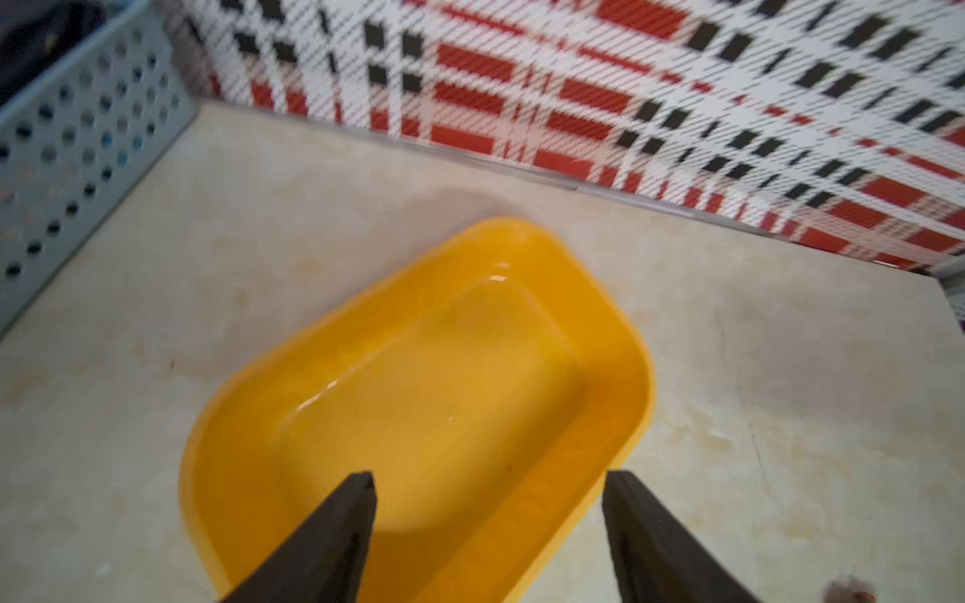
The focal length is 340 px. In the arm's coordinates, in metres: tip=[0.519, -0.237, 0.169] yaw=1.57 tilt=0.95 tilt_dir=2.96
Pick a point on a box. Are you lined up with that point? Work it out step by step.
Box: at (470, 376)
Going straight down, the gripper lands at: (432, 481)
Gap right in the picture ≈ 0.024 m
Gap up in the picture ≈ 0.066 m
Picture right, in the arm's axes = (cos(yaw), sin(yaw)) = (cos(1.57), sin(1.57)) = (0.001, 1.000)
Picture up, in the arm's axes = (-sin(yaw), cos(yaw)) = (-1.000, 0.001)
Move = gap right × picture right + gap up × picture up = 0.024 × (0.001, 1.000) + 0.066 × (-1.000, 0.001) = (-0.066, 0.024) m
Target = tip + move = (0.519, -0.237) + (-0.066, 0.024) = (0.453, -0.213) m
Distance to move = √((-0.066)² + 0.024²) = 0.070 m
Lined up (within 0.02 m)? 0.070 ≥ 0.02, so no
